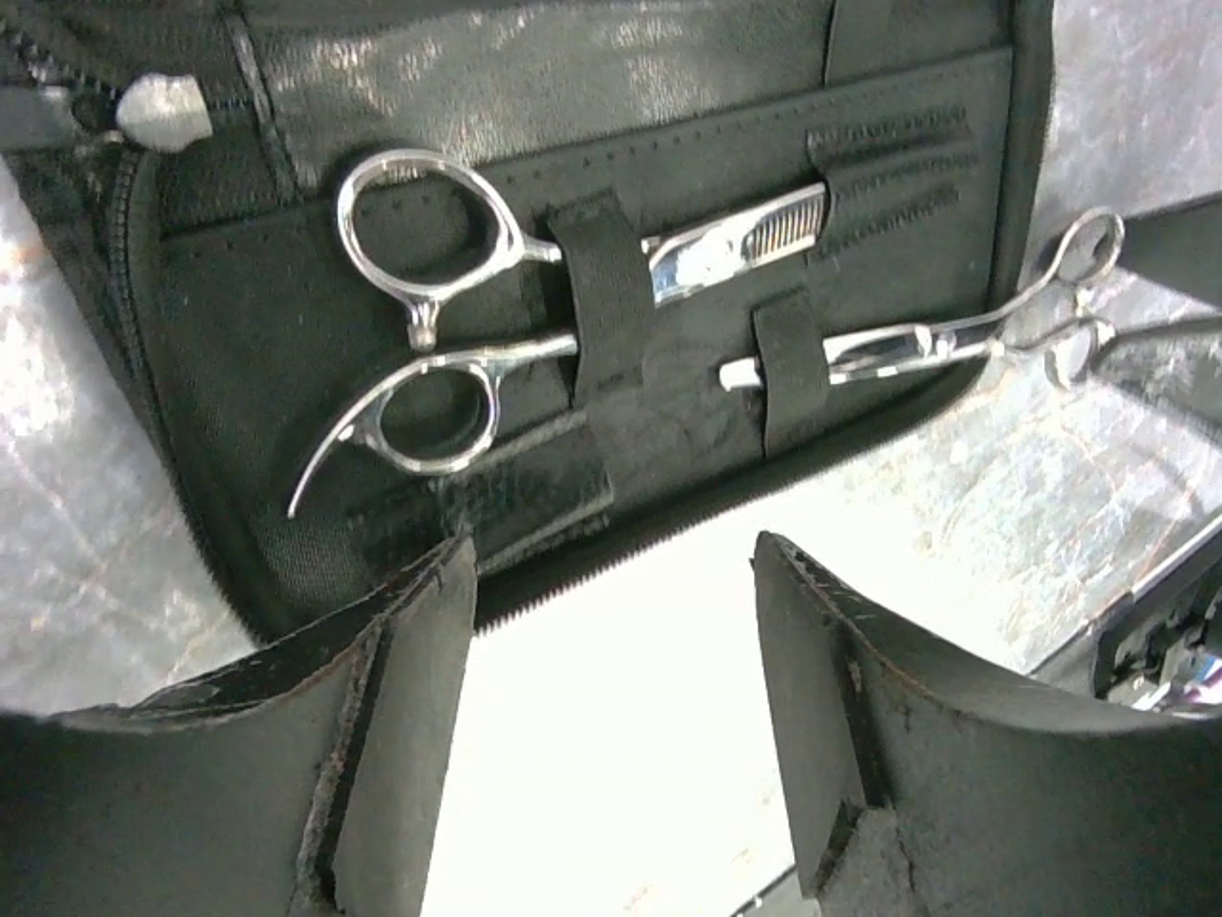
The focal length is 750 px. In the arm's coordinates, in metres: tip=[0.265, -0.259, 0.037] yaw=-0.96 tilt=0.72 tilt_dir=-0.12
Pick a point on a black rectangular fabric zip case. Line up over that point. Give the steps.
Black rectangular fabric zip case: pixel (646, 119)
Where the gripper would land: (581, 527)
Error right in the image ≈ 0.023 m
Error up in the image ≈ 0.082 m
Image right, in the arm's axes = (cos(yaw), sin(yaw)) = (cos(-0.96), sin(-0.96)) = (0.574, -0.819)
Image up, in the arm's axes = (-sin(yaw), cos(yaw)) = (0.819, 0.574)
Move = error right * image right + error up * image up = 0.023 * (0.574, -0.819) + 0.082 * (0.819, 0.574) = (0.080, 0.028) m
New position = tip + move = (0.265, -0.259) + (0.080, 0.028) = (0.345, -0.231) m
Length of the move = sqrt(0.080^2 + 0.028^2) = 0.085 m
Lined up before the move (within 0.02 m)? 0.085 >= 0.02, so no
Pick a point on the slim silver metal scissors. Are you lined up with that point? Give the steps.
Slim silver metal scissors: pixel (1089, 253)
Where the gripper would land: (581, 527)
Error right in the image ≈ 0.200 m
Error up in the image ≈ 0.045 m
Image right, in the arm's axes = (cos(yaw), sin(yaw)) = (cos(-0.96), sin(-0.96)) = (0.574, -0.819)
Image up, in the arm's axes = (-sin(yaw), cos(yaw)) = (0.819, 0.574)
Move = error right * image right + error up * image up = 0.200 * (0.574, -0.819) + 0.045 * (0.819, 0.574) = (0.152, -0.138) m
New position = tip + move = (0.265, -0.259) + (0.152, -0.138) = (0.417, -0.397) m
Length of the move = sqrt(0.152^2 + (-0.138)^2) = 0.205 m
Lined up (within 0.02 m)? 0.205 >= 0.02, so no
